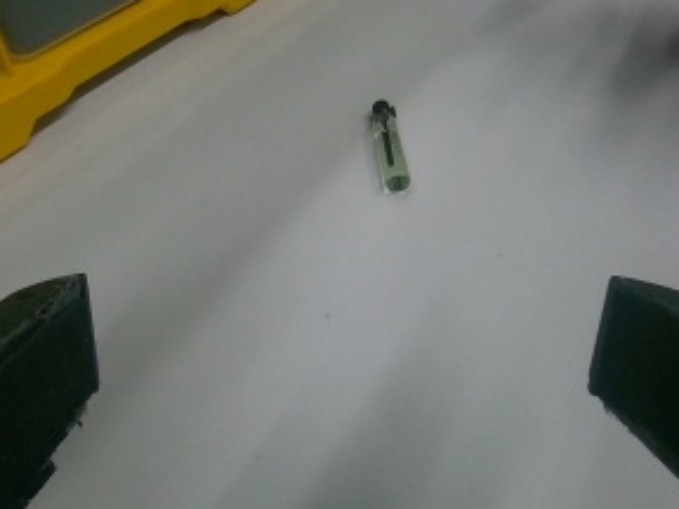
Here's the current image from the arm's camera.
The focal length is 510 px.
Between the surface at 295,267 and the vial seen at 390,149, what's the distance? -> 71 millimetres
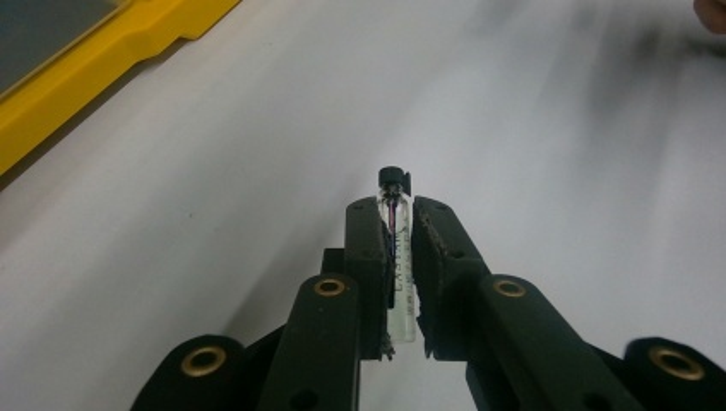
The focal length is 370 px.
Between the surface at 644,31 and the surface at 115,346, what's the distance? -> 328 millimetres
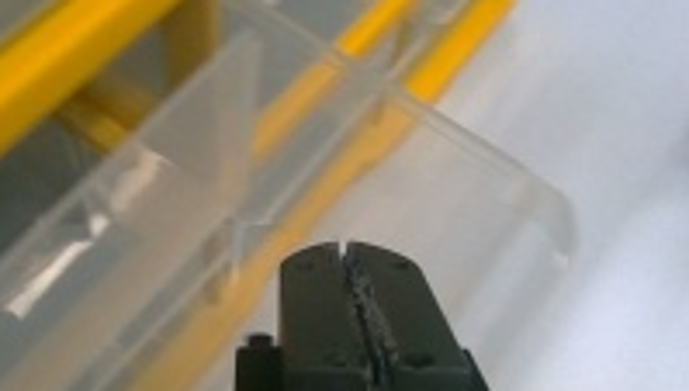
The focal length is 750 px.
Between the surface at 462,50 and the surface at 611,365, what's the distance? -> 176 millimetres
